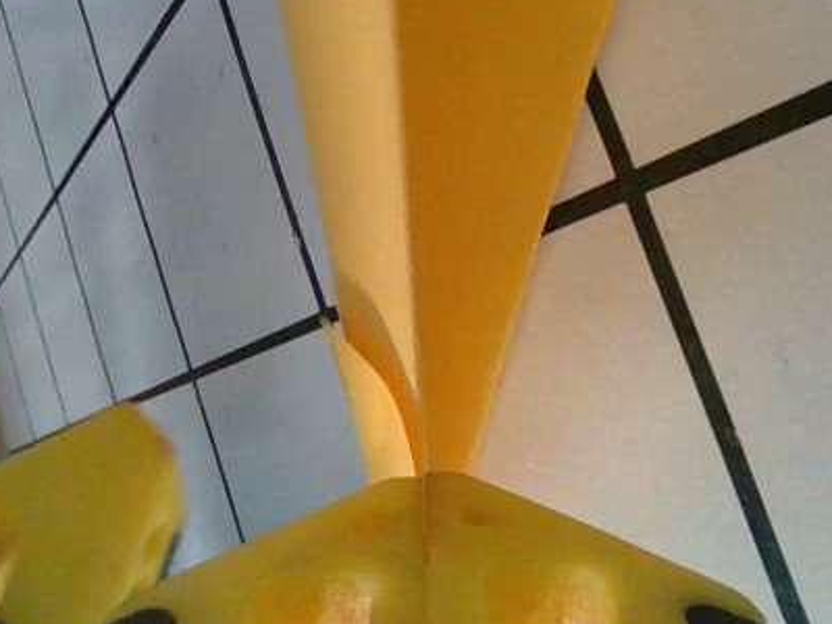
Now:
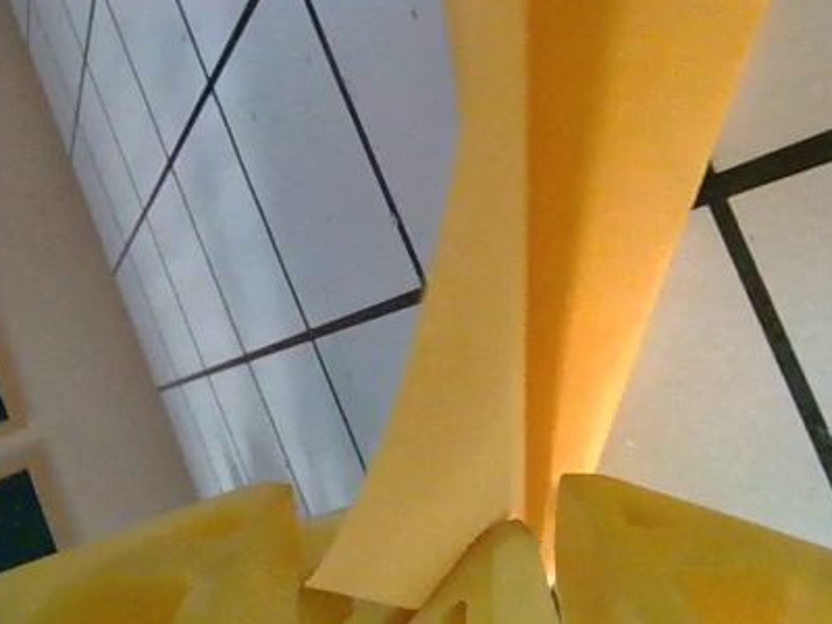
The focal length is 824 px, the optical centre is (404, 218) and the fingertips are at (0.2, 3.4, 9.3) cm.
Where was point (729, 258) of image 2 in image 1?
[644, 256]
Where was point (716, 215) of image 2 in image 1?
[633, 212]
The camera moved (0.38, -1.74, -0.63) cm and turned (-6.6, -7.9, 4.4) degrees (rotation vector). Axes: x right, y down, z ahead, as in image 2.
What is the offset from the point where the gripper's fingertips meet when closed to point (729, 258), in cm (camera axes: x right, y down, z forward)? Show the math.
In image 1: (644, 256)
Lens distortion: small
With the camera's turn undone = (644, 256) rotated by (6.6, 7.9, -4.4) degrees = (773, 136)
Disparity in y = 136 − 258 = -122 px
Pixels from centre = 136 − 218 = -82 px
Depth = (focal length × move down − pixels from centre × move ahead) / disparity = (824 × (-1.74) − (-82) × (-0.63)) / (-122) = (-1433.76 − 51.66) / (-122) = -1485.42 / (-122) = 12.2 cm
Right of the camera = (x − centre x) × depth / focal length = (729 − 404) × 12.2 / 824 = 4.8 cm
Down from the camera = (y − centre y) × depth / focal length = (258 − 218) × 12.2 / 824 = 0.6 cm
From the fingertips = (right, down, depth) − fingertips = (4.8, 0.6, 12.2) − (0.2, 3.4, 9.3) = (4.6, -2.8, 2.9) cm
Between the fingers? no
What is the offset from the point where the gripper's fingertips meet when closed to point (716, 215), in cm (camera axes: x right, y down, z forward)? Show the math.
In image 1: (633, 212)
Lens distortion: small
With the camera's turn undone = (633, 212) rotated by (6.6, 7.9, -4.4) degrees = (759, 91)
Disparity in y = 91 − 215 = -124 px
Pixels from centre = 91 − 218 = -127 px
Depth = (focal length × move down − pixels from centre × move ahead) / disparity = (824 × (-1.74) − (-127) × (-0.63)) / (-124) = (-1433.76 − 80.01) / (-124) = -1513.77 / (-124) = 12.2 cm
Right of the camera = (x − centre x) × depth / focal length = (716 − 404) × 12.2 / 824 = 4.6 cm
Down from the camera = (y − centre y) × depth / focal length = (215 − 218) × 12.2 / 824 = 0.0 cm
From the fingertips = (right, down, depth) − fingertips = (4.6, 0.0, 12.2) − (0.2, 3.4, 9.3) = (4.4, -3.4, 2.9) cm
Between the fingers? no
